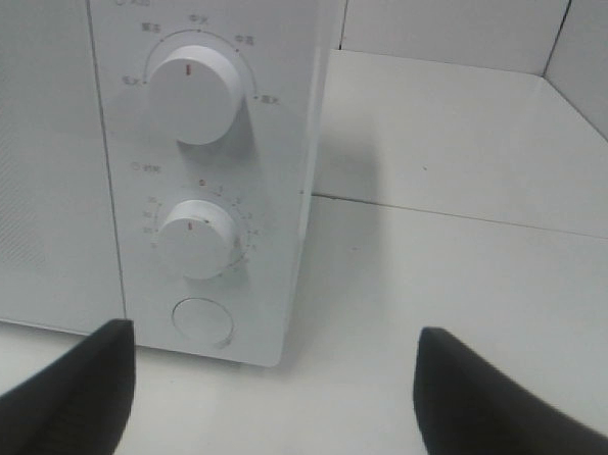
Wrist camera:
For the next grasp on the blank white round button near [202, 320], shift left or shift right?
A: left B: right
A

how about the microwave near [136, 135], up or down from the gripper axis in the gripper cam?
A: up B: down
A

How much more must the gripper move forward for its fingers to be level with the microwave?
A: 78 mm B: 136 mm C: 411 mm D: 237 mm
B

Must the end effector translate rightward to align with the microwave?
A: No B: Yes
A

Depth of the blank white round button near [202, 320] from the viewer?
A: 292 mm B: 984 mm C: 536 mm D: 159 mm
A

